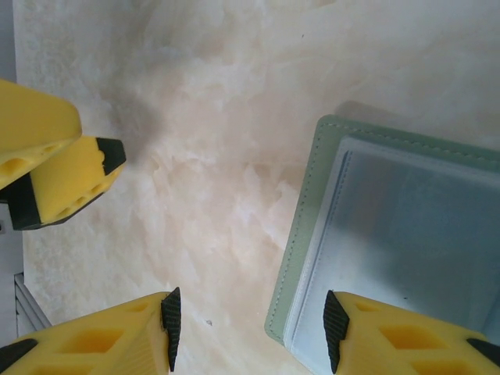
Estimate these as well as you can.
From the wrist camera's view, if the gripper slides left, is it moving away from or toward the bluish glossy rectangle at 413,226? away from
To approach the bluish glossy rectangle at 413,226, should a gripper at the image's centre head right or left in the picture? right
